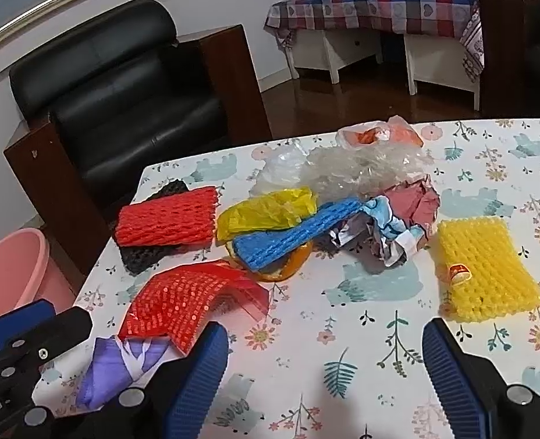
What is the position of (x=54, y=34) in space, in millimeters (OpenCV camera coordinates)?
(-1044, -851, 1288)

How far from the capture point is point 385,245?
219 mm

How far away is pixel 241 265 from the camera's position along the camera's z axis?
0.891ft

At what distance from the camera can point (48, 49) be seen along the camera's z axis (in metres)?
1.254

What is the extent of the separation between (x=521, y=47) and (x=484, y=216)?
114.8cm

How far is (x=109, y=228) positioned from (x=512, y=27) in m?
1.567

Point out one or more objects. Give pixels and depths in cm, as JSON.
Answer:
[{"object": "yellow netting", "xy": [487, 271], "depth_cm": 19.2}]

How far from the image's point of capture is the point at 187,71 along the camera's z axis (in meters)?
1.262

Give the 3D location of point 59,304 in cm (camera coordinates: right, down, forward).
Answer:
(-23.3, 8.7, 33.5)

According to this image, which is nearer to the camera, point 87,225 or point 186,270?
point 186,270

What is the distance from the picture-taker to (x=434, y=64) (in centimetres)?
138.4

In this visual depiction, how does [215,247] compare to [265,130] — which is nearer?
[215,247]

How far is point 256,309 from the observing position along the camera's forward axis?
0.802ft

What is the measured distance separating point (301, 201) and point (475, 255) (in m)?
0.124

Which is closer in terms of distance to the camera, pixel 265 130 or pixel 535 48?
pixel 535 48

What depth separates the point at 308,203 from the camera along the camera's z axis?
24.6 cm

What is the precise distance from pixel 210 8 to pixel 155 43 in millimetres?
477

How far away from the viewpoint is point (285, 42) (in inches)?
79.35
